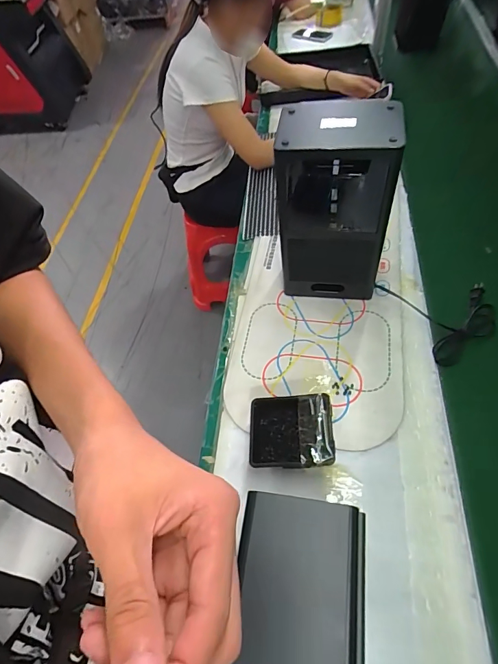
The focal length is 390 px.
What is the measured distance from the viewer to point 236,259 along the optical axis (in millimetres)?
985

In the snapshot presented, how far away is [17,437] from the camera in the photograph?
0.812ft

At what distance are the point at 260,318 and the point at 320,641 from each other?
1.912 ft

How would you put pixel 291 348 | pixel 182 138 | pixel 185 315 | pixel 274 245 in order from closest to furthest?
1. pixel 291 348
2. pixel 274 245
3. pixel 182 138
4. pixel 185 315

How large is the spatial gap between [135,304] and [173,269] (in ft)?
0.942

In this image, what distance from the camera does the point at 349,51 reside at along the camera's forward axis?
1.486 m

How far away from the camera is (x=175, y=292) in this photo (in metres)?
2.057

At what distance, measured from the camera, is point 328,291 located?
854 mm

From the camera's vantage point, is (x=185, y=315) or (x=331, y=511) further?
(x=185, y=315)

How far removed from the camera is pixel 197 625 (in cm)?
15.1

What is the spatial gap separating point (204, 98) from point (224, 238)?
1.810ft

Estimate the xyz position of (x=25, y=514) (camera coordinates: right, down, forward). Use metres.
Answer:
(-0.141, 0.115, 0.246)

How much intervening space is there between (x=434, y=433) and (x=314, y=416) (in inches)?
8.33

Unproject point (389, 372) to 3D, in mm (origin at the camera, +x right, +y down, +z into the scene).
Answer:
(271, 77, 747)

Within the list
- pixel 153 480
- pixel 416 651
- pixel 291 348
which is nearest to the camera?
pixel 153 480

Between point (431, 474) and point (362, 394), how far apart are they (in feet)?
0.561

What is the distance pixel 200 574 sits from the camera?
164mm

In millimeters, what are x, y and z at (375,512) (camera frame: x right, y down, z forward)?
(202, 288, 620)

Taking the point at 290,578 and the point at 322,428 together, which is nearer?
the point at 290,578

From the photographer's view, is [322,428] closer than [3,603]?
No

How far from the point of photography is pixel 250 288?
0.924m

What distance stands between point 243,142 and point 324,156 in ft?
2.296

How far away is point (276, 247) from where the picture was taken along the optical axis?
3.221 feet
